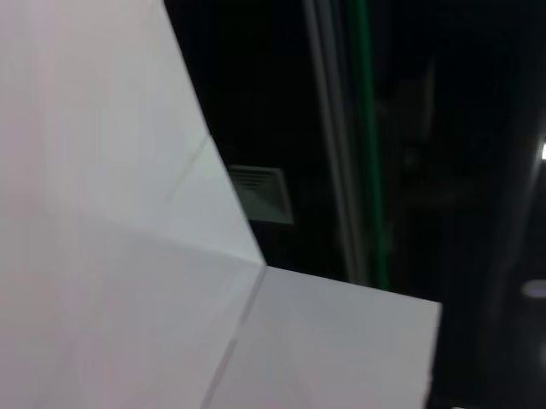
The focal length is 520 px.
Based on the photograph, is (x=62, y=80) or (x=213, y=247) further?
(x=213, y=247)

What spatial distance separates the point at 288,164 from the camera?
2.653 m

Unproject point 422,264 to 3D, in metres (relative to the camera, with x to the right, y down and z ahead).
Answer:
(0.905, 0.335, 3.044)

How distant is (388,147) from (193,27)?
3.412 feet

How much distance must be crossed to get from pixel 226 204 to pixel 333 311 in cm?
32.9

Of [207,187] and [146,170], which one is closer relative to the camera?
[146,170]

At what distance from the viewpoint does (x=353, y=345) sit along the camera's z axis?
101.4 centimetres

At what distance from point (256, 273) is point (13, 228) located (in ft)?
2.205

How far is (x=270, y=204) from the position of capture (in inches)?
114.45

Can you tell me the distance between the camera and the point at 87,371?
655 mm

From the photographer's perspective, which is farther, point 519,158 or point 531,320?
point 531,320

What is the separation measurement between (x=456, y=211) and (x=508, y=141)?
50.8 cm

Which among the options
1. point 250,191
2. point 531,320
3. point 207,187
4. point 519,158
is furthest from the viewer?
point 531,320

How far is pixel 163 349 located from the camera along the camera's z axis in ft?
2.705

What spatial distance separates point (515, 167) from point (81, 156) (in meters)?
2.239

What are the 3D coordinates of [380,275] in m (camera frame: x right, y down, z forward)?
(0.674, 0.411, 3.118)

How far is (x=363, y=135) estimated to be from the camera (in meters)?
2.414

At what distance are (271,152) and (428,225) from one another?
936mm

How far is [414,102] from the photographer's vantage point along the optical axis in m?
2.233

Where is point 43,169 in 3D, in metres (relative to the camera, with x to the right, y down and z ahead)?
(-0.223, -0.038, 0.520)

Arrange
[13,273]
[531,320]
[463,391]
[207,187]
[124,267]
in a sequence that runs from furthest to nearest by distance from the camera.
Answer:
[463,391], [531,320], [207,187], [124,267], [13,273]

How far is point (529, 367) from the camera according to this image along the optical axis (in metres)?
3.837

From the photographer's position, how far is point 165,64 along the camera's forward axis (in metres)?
0.706
